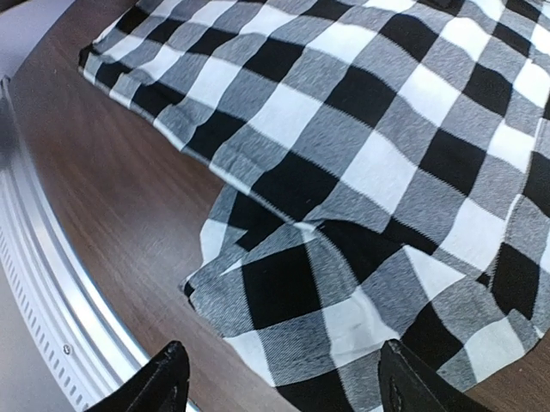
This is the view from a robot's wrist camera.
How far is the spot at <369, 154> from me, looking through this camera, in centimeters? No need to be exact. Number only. 18
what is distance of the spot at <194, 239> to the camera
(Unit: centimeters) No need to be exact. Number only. 20
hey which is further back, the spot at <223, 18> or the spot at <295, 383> spot at <223, 18>
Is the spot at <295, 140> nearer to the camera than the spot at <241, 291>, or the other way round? spot at <241, 291>
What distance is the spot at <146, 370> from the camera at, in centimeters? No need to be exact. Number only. 7
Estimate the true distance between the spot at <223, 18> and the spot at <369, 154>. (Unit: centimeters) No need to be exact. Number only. 20
